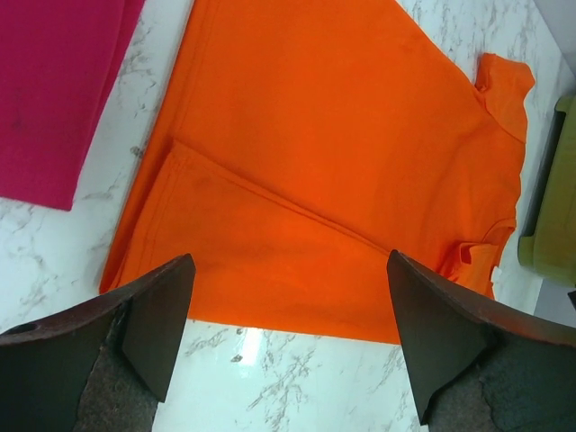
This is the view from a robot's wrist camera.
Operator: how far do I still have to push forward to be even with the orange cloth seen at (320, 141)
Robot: 17.7 cm.
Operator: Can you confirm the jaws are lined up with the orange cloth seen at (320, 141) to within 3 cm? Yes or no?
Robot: No.
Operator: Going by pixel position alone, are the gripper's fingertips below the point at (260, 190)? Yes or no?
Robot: Yes.
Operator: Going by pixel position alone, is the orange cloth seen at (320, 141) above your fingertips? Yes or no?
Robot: Yes.
